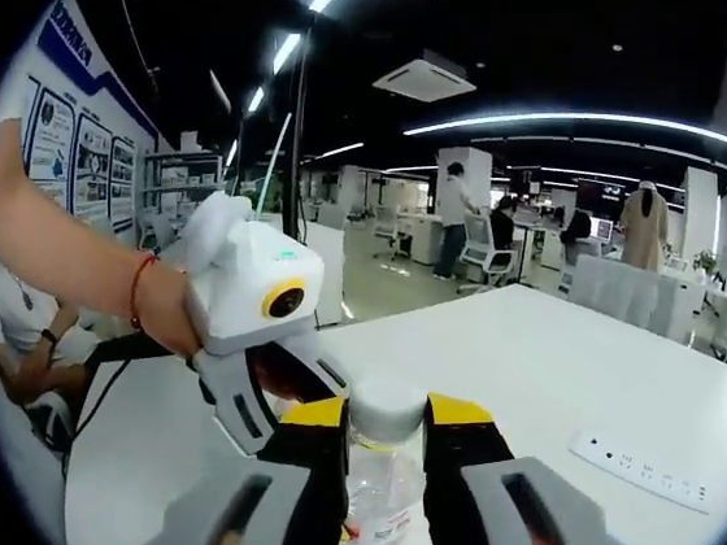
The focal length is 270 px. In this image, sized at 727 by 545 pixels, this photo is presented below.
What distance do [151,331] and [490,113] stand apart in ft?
15.464

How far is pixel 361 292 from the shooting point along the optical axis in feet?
10.003

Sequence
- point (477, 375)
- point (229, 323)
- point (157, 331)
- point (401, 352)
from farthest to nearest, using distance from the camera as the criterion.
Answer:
point (401, 352), point (477, 375), point (157, 331), point (229, 323)

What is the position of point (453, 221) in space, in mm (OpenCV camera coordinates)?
(1157, -665, 3359)

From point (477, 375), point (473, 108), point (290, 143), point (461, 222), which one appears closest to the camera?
point (477, 375)

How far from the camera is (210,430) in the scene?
24.9 cm

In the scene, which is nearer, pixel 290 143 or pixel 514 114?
pixel 290 143

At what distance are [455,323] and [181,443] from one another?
554mm

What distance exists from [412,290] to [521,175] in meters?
2.003

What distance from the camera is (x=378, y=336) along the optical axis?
0.511m

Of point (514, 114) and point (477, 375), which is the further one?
point (514, 114)

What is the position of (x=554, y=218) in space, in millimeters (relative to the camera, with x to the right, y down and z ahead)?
(3564, -1025, 4156)

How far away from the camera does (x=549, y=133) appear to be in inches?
149.63

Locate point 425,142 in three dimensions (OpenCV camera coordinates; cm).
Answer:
(121.1, -263.9, 498.7)

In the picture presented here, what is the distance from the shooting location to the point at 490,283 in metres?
2.938

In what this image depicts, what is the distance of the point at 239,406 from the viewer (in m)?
0.124

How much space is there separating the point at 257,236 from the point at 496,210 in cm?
300.5

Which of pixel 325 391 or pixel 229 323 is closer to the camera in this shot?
pixel 229 323

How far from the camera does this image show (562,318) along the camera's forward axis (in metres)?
0.583

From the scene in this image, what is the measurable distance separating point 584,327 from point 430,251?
364.9 cm

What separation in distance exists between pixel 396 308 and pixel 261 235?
102.38 inches

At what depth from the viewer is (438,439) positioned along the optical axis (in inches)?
2.87

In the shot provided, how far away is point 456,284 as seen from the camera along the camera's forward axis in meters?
3.453
